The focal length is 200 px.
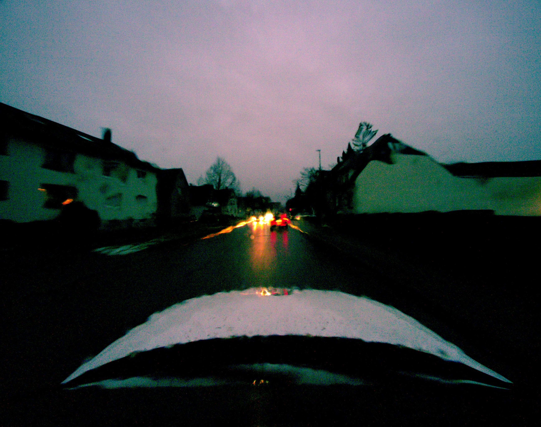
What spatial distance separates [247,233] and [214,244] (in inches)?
230

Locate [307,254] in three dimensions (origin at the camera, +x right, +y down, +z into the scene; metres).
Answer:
(1.24, 1.55, 7.57)

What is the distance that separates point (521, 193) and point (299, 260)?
27.4 m

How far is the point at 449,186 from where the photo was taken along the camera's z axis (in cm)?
2073

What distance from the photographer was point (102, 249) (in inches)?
359

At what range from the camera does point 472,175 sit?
20619mm

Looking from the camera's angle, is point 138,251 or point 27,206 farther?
point 27,206

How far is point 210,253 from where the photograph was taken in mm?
7991

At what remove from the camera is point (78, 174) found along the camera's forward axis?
16.5 meters

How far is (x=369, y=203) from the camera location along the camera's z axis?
21714 mm

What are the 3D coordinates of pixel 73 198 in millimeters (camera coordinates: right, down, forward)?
(-16173, -1097, 16284)

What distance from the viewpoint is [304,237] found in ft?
41.5

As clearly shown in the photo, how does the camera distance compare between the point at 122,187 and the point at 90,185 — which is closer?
the point at 90,185

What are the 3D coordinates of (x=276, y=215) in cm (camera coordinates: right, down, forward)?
(24, 35, 2018)

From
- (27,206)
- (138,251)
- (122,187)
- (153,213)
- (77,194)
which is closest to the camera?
(138,251)

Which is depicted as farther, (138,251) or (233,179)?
(233,179)

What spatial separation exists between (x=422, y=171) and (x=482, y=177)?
5.63 metres

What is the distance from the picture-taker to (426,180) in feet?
69.2

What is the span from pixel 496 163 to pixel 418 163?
27.2ft

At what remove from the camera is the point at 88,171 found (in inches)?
677

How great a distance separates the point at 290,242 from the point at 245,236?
15.9ft

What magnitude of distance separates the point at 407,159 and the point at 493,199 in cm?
906

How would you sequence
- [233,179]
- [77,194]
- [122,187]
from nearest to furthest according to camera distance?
1. [77,194]
2. [122,187]
3. [233,179]
